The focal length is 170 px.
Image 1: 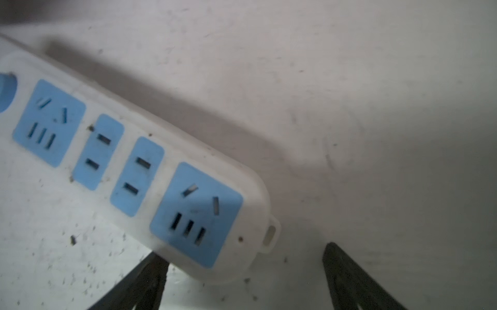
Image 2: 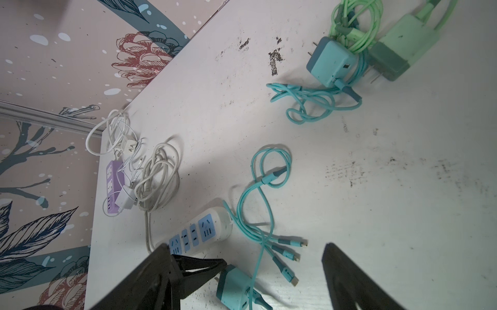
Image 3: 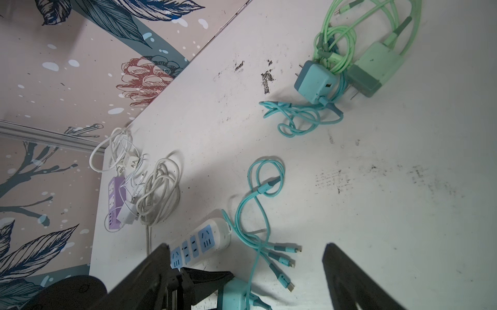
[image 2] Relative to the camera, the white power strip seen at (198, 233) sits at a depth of 296 mm.
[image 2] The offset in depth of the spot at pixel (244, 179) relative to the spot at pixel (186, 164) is -98 mm.
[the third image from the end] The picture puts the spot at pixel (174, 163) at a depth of 80 mm.
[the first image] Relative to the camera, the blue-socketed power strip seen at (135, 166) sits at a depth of 83 mm.
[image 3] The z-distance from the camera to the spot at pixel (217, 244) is 284 mm.
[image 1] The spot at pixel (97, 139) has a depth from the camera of 86 mm.
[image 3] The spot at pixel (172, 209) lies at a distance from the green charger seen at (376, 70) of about 449 mm.
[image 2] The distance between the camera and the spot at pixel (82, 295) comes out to 627 mm.
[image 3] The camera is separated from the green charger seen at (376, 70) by 202 mm.
